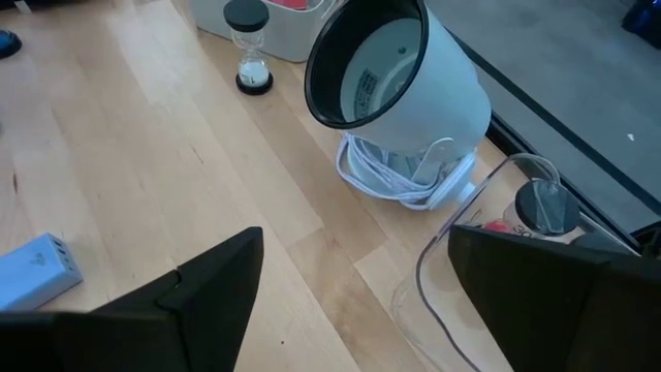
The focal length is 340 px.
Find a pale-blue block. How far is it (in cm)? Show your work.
Position in the image: (39, 273)
Opposite edges: (18, 248), (45, 300)
Span in pixels = √((45 − 18)² + (300 − 248)²) = 59 px
Physical span ≈ 4.8 cm
Distance = focal length × physical span ÷ span in pixels = 340 × 4.8 ÷ 59 = 27.7 cm
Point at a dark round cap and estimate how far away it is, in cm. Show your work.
Position in the image: (253, 21)
Opposite edges: (224, 16), (269, 16)
Span in pixels = 269 − 224 = 45 px
Physical span ≈ 4.4 cm
Distance = focal length × physical span ÷ span in pixels = 340 × 4.4 ÷ 45 = 33.2 cm
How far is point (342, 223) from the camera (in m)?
0.346
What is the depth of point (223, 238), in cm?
32.6
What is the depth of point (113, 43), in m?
0.439
